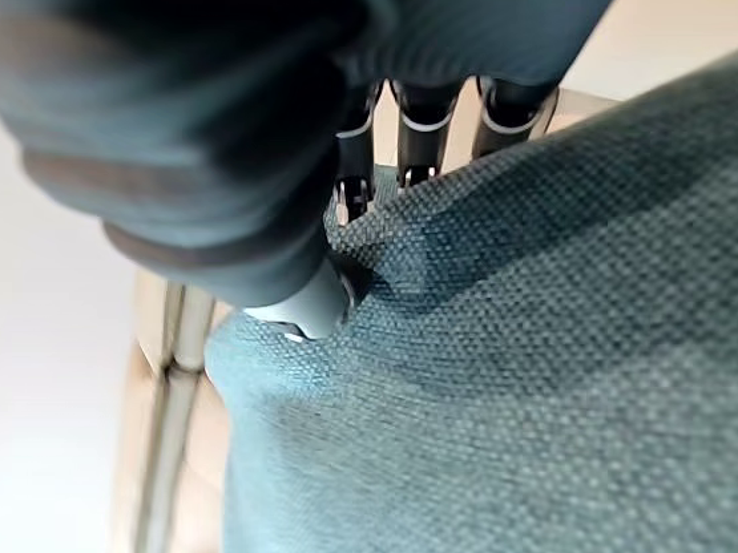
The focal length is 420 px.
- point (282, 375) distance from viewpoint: 12.8 cm
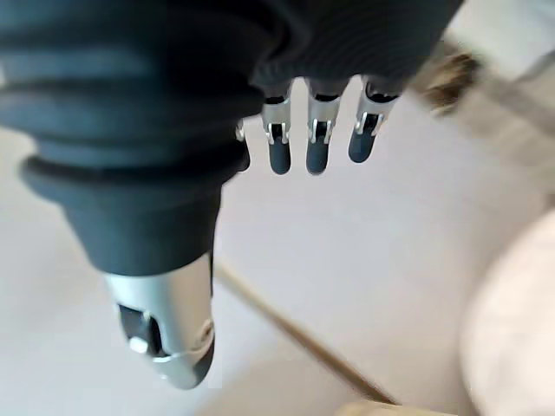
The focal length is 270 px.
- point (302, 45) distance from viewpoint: 6.7 cm
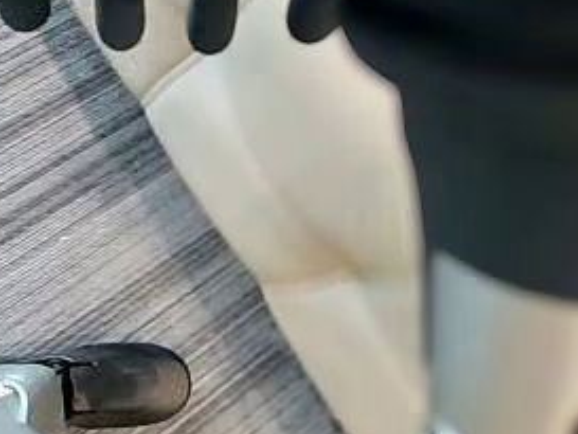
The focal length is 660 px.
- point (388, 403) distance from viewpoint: 49.3 cm
